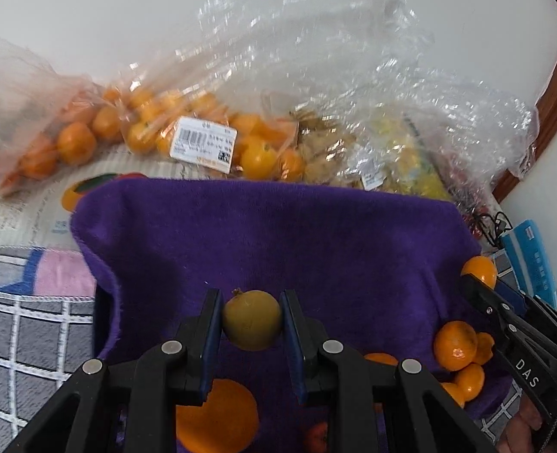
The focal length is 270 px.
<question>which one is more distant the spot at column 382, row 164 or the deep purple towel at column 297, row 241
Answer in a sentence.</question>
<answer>Between the deep purple towel at column 297, row 241 and the spot at column 382, row 164, the one that lies farther from the camera is the spot at column 382, row 164.</answer>
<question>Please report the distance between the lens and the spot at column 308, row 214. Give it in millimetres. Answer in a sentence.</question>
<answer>Relative to the camera, the spot at column 308, row 214 sits at a depth of 200 millimetres.</answer>
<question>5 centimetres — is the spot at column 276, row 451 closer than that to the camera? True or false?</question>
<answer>false</answer>
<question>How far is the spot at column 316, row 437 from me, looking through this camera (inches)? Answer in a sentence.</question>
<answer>The spot at column 316, row 437 lies at roughly 4.3 inches from the camera.</answer>
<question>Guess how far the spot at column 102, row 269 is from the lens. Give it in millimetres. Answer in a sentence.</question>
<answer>The depth of the spot at column 102, row 269 is 105 millimetres.</answer>
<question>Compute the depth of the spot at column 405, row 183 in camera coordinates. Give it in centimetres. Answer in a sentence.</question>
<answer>Relative to the camera, the spot at column 405, row 183 sits at a depth of 25.0 centimetres.</answer>
